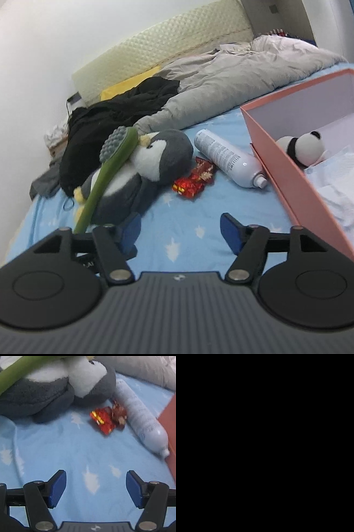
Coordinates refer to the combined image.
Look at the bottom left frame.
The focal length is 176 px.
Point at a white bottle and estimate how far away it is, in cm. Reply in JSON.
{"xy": [141, 420], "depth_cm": 38.4}
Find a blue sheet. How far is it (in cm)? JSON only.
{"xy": [73, 446], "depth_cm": 30.1}
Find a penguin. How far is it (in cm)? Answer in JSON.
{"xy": [50, 389], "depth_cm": 27.9}
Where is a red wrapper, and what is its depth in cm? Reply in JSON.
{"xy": [104, 422], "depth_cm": 35.0}
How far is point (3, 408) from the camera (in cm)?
23.8
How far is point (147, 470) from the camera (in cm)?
33.5
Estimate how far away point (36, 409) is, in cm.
27.7
